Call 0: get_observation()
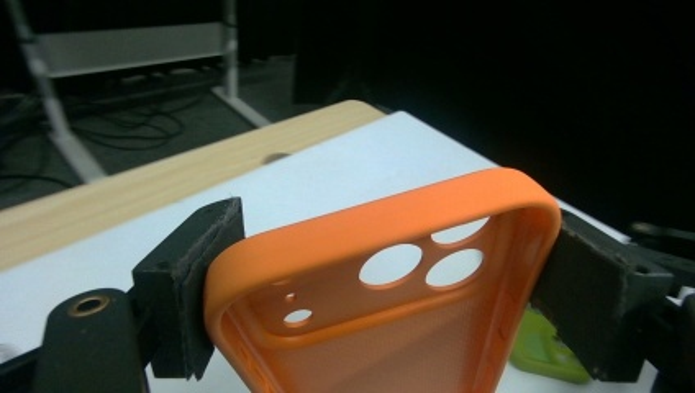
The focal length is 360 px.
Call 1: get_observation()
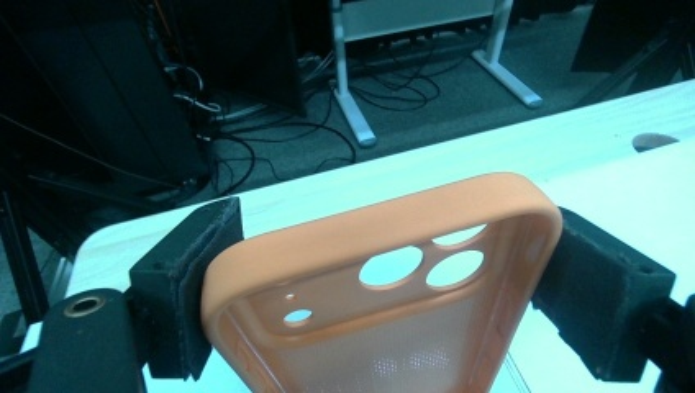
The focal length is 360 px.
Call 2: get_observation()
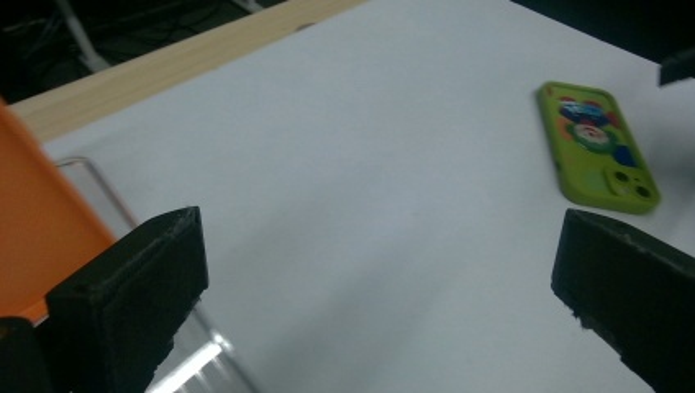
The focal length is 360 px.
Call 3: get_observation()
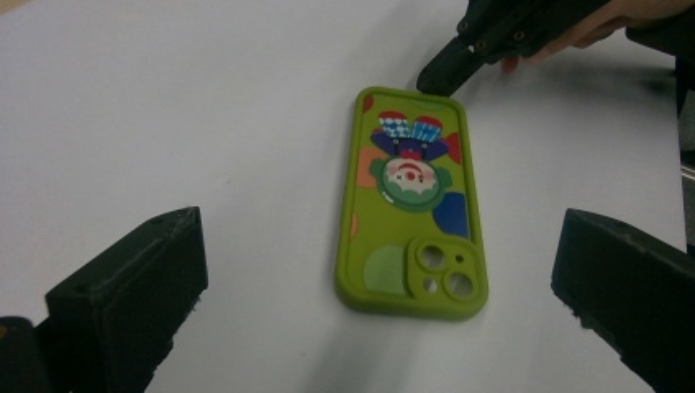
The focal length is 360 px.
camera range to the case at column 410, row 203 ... 7.6 inches.
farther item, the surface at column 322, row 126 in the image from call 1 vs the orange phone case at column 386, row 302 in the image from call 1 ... The surface at column 322, row 126 in the image from call 1.
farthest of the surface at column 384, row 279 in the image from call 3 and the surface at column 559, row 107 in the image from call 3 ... The surface at column 559, row 107 in the image from call 3.
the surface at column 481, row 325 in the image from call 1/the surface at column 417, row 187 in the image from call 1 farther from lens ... The surface at column 417, row 187 in the image from call 1.
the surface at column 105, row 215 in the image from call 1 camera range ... 46.8 inches.
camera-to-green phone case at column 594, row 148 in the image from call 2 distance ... 12.3 inches.
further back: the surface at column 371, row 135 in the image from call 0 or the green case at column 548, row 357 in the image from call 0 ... The surface at column 371, row 135 in the image from call 0.
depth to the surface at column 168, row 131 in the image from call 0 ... 60.5 inches.
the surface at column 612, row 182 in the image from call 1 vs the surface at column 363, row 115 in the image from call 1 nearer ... The surface at column 612, row 182 in the image from call 1.
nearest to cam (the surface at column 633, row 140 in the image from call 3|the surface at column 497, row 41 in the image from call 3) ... The surface at column 497, row 41 in the image from call 3.
